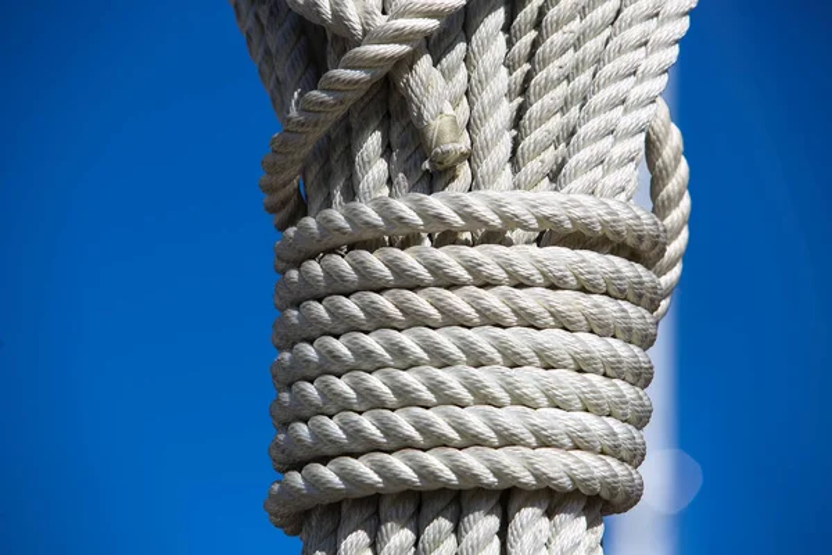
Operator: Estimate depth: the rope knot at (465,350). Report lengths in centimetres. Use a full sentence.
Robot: Along the camera's viewing axis, the rope knot at (465,350) is 58.1 centimetres out.
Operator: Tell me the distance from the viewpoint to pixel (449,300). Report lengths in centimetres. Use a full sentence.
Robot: From where the picture was taken, pixel (449,300) is about 58.3 centimetres away.
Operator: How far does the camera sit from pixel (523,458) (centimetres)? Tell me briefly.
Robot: From the lens, pixel (523,458) is about 57.3 centimetres away.
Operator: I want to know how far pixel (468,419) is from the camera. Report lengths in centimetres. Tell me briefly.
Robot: The picture puts pixel (468,419) at a depth of 57.5 centimetres.
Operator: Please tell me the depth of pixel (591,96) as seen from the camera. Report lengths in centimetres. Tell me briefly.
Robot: The picture puts pixel (591,96) at a depth of 61.8 centimetres.
